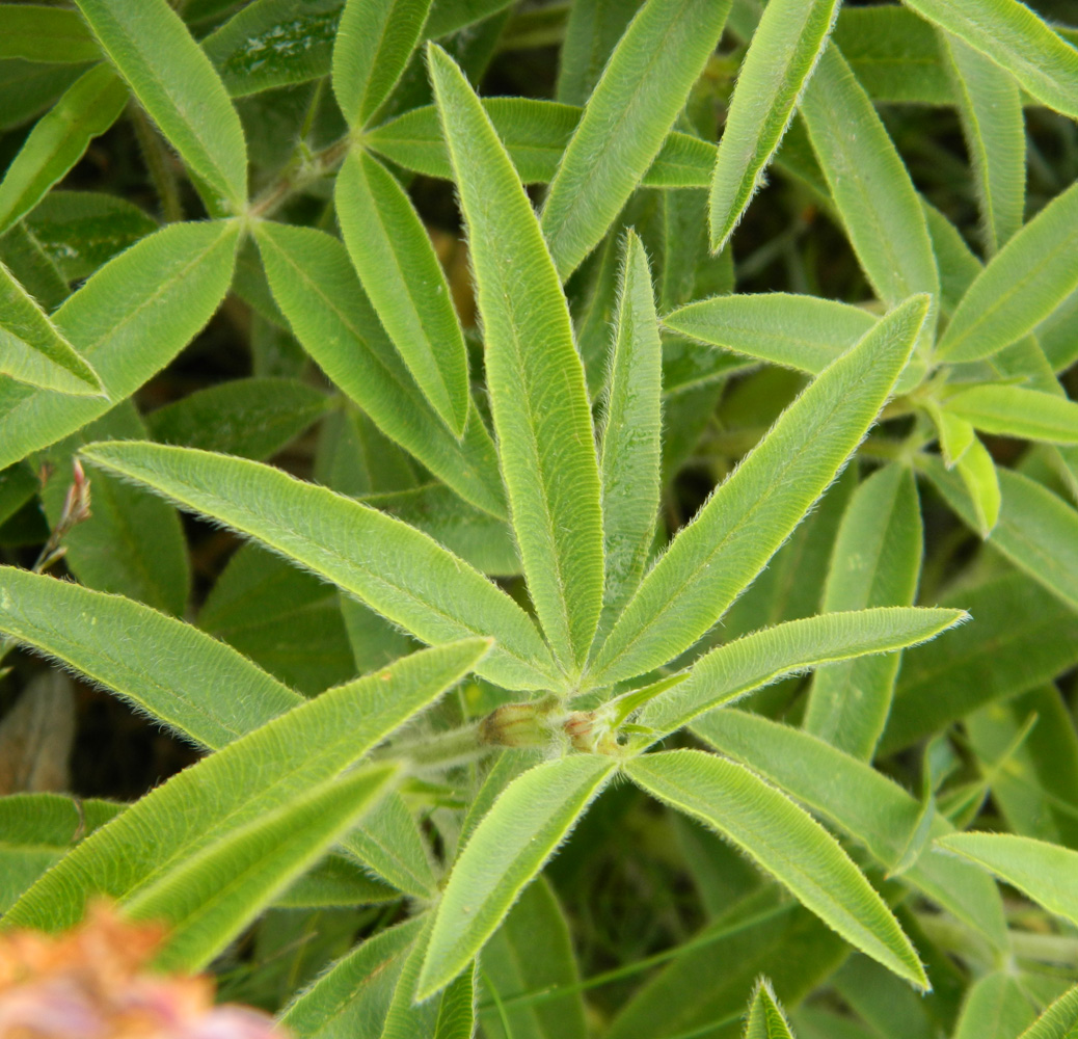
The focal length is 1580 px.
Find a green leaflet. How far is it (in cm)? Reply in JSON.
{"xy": [528, 377], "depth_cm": 11.7}
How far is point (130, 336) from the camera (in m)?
0.129
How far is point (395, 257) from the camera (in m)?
0.134
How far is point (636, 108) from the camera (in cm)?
13.2
